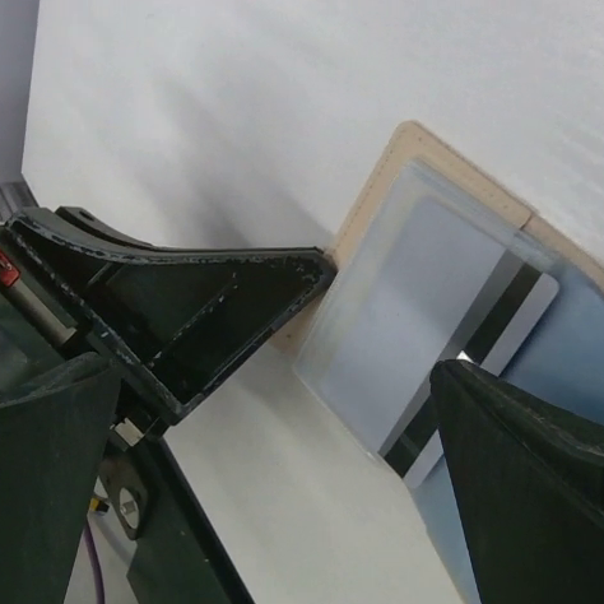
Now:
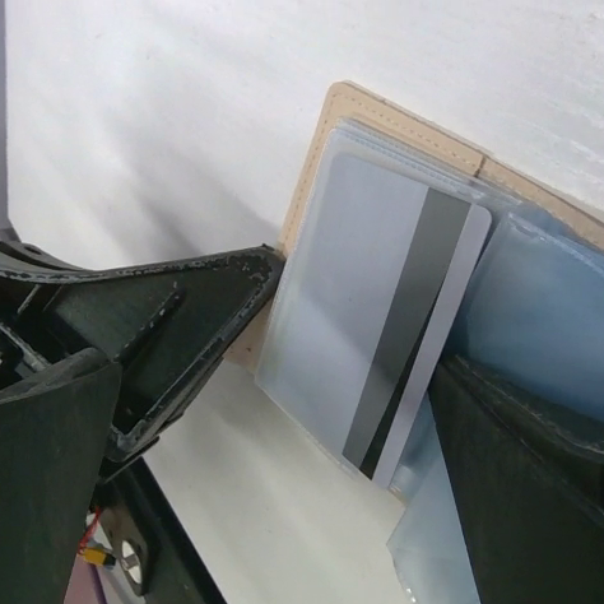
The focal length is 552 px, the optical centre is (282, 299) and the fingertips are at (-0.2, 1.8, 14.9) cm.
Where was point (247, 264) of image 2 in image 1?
[302, 266]
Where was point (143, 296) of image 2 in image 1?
[204, 282]
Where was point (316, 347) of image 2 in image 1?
[365, 350]
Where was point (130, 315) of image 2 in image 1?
[191, 298]
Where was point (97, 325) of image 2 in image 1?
[160, 304]
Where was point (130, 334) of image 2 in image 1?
[190, 315]
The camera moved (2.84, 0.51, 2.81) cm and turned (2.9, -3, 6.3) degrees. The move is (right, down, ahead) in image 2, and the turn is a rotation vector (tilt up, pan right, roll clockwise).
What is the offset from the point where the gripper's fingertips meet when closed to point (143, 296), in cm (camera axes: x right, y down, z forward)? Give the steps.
Same point in image 1: (204, 282)
Lens distortion: small
Without the rotation = (204, 282) rotated by (-2.9, 3, -6.3) degrees = (233, 317)
Disparity in x = 233 − 143 = 90 px
Pixels from centre = 233 − 282 = -49 px
Depth = (focal length × move right − pixels from centre × move ahead) ÷ disparity = (552 × 2.84 − (-49) × 2.81) ÷ 90 = (1567.68 − (-137.69)) ÷ 90 = 1705.37 ÷ 90 = 18.9 cm
Right of the camera = (x − centre x) × depth ÷ focal length = (143 − 282) × 18.9 ÷ 552 = -4.8 cm
Down from the camera = (y − centre y) × depth ÷ focal length = (296 − 299) × 18.9 ÷ 552 = -0.1 cm
Offset = (right, down, depth) − fingertips = (-4.8, -0.1, 18.9) − (-0.2, 1.8, 14.9) = (-4.6, -1.9, 4.0) cm
Is that point where the fingertips would close? no
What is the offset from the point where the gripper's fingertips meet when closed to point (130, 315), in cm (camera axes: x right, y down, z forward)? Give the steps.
Same point in image 1: (191, 298)
Lens distortion: small
Without the rotation = (191, 298) rotated by (-2.9, 3, -6.3) degrees = (222, 334)
Disparity in x = 222 − 130 = 92 px
Pixels from centre = 222 − 282 = -60 px
Depth = (focal length × move right − pixels from centre × move ahead) ÷ disparity = (552 × 2.84 − (-60) × 2.81) ÷ 92 = (1567.68 − (-168.6)) ÷ 92 = 1736.28 ÷ 92 = 18.9 cm
Right of the camera = (x − centre x) × depth ÷ focal length = (130 − 282) × 18.9 ÷ 552 = -5.2 cm
Down from the camera = (y − centre y) × depth ÷ focal length = (315 − 299) × 18.9 ÷ 552 = 0.5 cm
Offset = (right, down, depth) − fingertips = (-5.2, 0.5, 18.9) − (-0.2, 1.8, 14.9) = (-5.0, -1.3, 4.0) cm
Is that point where the fingertips would close? no
